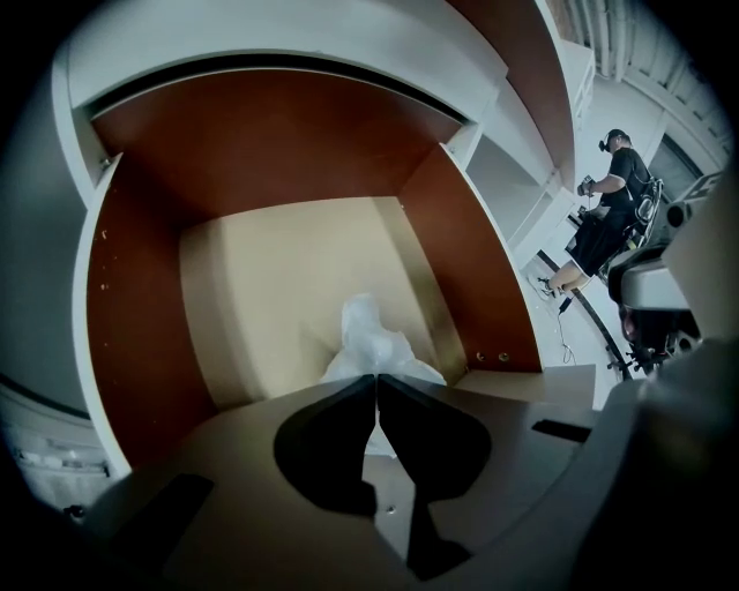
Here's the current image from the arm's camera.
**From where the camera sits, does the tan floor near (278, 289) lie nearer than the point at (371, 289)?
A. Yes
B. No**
A

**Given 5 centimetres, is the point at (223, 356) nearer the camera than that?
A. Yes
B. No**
B

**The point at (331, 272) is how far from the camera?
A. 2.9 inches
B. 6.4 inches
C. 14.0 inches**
B

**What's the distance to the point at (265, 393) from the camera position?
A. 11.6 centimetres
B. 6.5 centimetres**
A

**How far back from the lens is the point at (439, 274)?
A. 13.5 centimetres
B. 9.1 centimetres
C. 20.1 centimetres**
C

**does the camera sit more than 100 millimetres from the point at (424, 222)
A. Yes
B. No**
A

